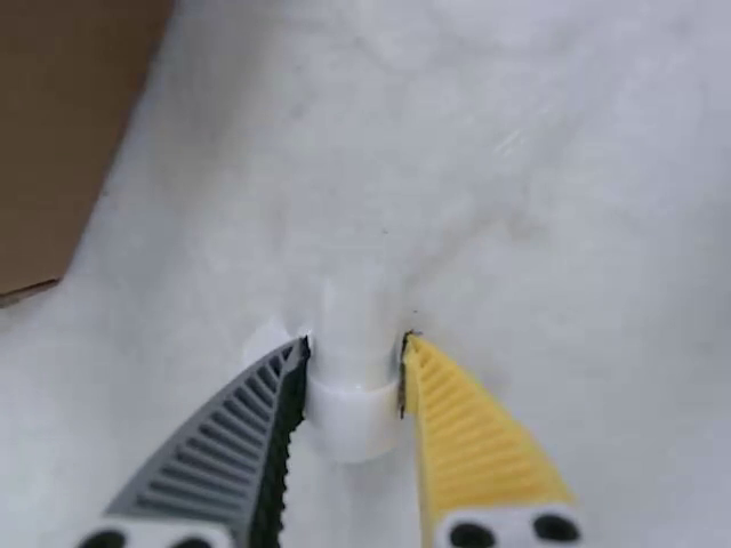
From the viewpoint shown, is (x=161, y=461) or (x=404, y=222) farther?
(x=404, y=222)

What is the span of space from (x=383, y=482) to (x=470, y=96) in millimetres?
114

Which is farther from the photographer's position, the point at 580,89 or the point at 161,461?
the point at 580,89

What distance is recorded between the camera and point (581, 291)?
13.7 cm

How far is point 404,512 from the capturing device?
15.8 cm

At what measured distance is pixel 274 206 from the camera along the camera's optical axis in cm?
14.9

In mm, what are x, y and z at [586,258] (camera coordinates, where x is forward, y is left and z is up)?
(135, -57, 5)

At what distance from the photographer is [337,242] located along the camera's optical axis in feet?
0.485

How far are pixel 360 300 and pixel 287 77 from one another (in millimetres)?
65

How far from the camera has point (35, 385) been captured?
0.586ft

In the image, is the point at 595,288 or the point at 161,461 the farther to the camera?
the point at 595,288

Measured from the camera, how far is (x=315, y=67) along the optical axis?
13.9 centimetres

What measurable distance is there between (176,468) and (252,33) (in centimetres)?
11.2

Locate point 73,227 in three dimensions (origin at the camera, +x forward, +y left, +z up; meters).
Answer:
(0.157, 0.089, 0.015)

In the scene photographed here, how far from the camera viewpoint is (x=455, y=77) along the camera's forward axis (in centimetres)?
13.2

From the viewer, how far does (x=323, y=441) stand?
129mm

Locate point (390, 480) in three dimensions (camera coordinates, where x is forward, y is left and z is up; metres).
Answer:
(0.157, -0.007, -0.062)

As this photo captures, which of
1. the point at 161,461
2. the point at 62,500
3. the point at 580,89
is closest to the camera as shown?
the point at 161,461

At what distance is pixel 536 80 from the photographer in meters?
0.129

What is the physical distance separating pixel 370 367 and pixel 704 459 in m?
0.095

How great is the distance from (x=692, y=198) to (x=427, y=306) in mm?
71

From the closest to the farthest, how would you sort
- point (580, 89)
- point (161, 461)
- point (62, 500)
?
point (161, 461)
point (580, 89)
point (62, 500)

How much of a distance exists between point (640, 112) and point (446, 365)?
0.255 ft
